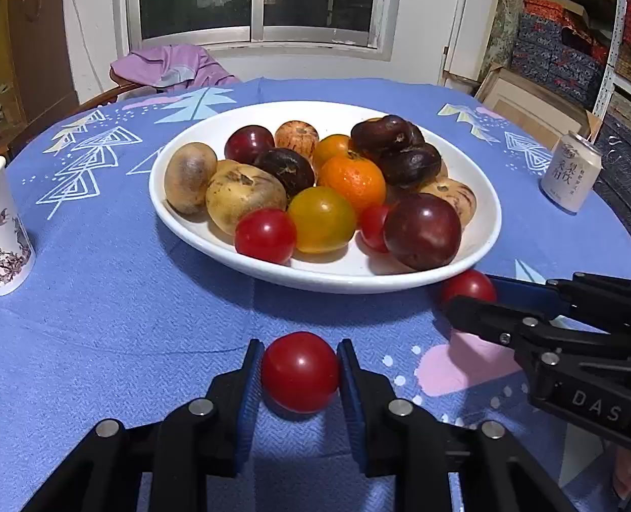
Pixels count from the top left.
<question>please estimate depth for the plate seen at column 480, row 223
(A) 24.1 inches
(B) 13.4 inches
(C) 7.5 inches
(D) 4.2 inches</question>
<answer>C</answer>
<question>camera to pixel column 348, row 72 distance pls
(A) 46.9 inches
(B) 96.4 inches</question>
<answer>A</answer>
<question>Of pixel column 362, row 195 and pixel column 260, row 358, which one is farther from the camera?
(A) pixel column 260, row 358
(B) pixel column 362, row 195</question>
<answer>B</answer>
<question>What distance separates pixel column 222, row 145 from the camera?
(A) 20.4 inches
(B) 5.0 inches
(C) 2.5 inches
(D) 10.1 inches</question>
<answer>D</answer>
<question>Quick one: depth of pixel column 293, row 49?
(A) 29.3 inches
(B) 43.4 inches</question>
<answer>B</answer>
